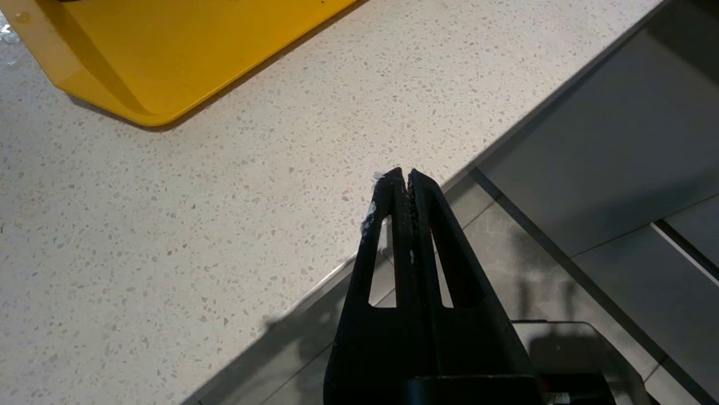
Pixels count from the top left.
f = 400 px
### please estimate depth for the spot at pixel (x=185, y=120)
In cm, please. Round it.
33 centimetres

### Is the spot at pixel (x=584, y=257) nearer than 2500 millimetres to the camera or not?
yes

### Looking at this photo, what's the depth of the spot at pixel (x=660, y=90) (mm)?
559 millimetres

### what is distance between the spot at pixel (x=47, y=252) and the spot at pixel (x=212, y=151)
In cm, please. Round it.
14 centimetres

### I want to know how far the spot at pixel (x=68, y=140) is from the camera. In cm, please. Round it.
32 centimetres

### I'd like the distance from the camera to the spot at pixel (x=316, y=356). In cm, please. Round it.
107 centimetres

